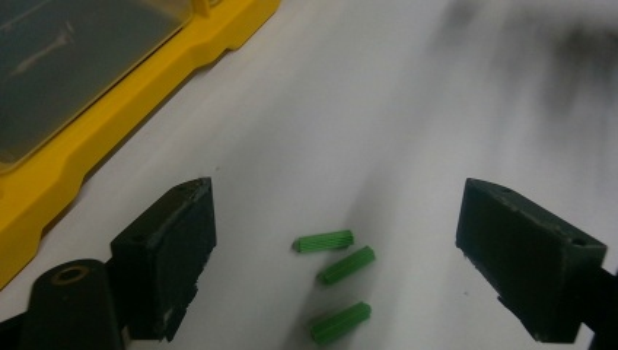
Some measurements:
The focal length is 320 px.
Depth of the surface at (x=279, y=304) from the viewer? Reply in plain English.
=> That's 130 millimetres.
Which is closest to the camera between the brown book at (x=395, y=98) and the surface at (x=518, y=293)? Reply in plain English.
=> No brown book in view, so I can't say.
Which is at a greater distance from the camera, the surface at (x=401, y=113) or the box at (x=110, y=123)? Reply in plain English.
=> The surface at (x=401, y=113) lies farther out.
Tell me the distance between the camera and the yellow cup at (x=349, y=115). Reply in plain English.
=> I can't see the yellow cup here.
